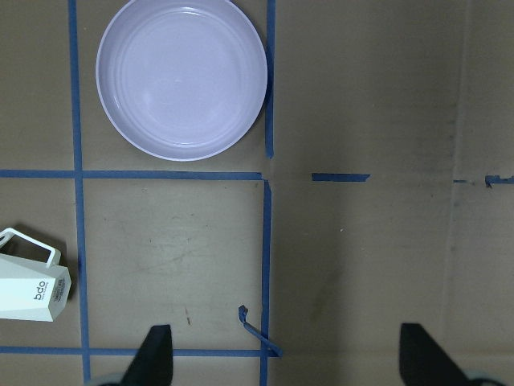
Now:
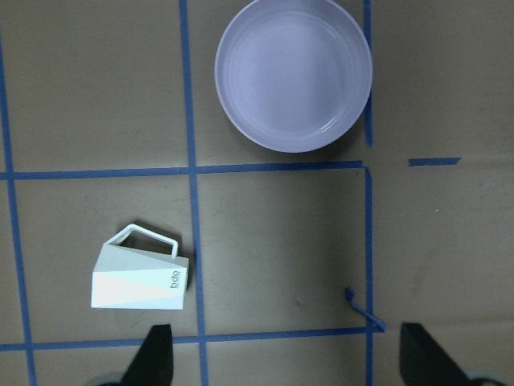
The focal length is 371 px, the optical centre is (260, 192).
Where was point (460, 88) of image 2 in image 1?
[371, 99]
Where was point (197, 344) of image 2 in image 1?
[80, 356]
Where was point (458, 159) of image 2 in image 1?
[368, 176]
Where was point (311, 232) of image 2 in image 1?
[204, 246]
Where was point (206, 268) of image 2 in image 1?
[91, 278]
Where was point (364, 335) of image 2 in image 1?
[258, 359]
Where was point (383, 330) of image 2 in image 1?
[278, 355]
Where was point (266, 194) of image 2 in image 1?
[156, 203]
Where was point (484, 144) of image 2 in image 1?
[396, 161]
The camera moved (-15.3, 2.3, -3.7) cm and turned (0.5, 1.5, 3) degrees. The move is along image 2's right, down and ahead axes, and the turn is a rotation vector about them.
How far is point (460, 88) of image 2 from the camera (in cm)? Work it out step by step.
Same point in image 1: (371, 99)
Lens distortion: small
Corrected for the turn = (371, 99) rotated by (-0.5, -1.5, -3) degrees = (355, 98)
Parallax in x = 355 - 460 = -105 px
Pixels from centre = 355 - 260 = 95 px
Depth = (focal length * move right - pixels from centre * move ahead) / parallax = (371 * (-15.3) - 95 * (-3.7)) / (-105) = (-5676.3 - (-351.5)) / (-105) = -5324.8 / (-105) = 50.7 cm
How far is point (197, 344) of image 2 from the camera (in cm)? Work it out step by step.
Same point in image 1: (80, 356)
Lens distortion: small
Corrected for the turn = (80, 356) rotated by (-0.5, -1.5, -3) degrees = (76, 372)
Parallax in x = 76 - 197 = -121 px
Pixels from centre = 76 - 260 = -184 px
Depth = (focal length * move right - pixels from centre * move ahead) / parallax = (371 * (-15.3) - (-184) * (-3.7)) / (-121) = (-5676.3 - 680.8) / (-121) = -6357.1 / (-121) = 52.5 cm
